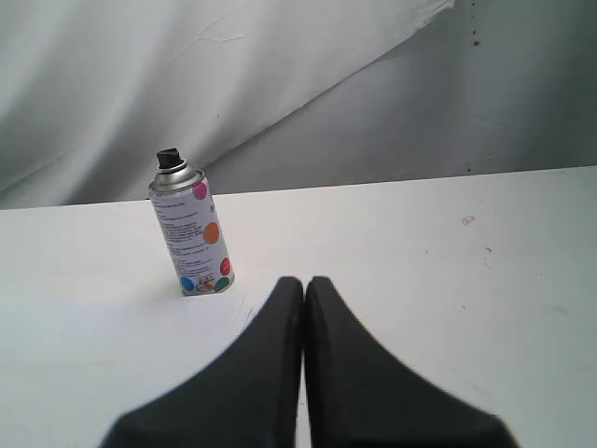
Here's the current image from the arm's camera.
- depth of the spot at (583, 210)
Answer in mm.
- 532 millimetres.
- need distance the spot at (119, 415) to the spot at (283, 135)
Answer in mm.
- 707 millimetres.
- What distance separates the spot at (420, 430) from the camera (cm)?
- 5.2 centimetres.
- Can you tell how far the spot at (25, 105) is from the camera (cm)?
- 104.8 centimetres.
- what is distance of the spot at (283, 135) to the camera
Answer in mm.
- 993 millimetres.
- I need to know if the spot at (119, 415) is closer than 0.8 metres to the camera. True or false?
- True.
